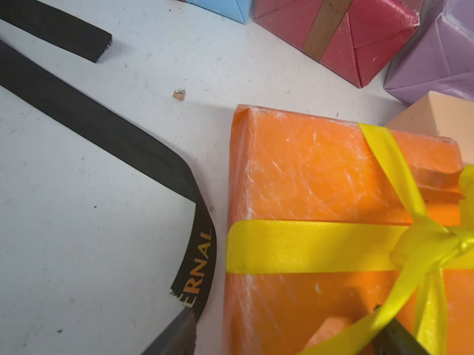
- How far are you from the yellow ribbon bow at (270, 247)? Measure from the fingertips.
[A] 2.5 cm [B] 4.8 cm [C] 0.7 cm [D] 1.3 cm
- A
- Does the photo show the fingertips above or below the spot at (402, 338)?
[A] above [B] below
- A
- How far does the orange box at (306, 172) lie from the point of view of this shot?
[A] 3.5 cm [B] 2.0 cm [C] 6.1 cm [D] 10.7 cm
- D
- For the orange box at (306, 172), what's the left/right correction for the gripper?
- Right: 1.9 cm.
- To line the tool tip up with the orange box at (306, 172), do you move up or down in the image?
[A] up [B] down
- A
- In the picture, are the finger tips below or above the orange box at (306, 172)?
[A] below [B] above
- A
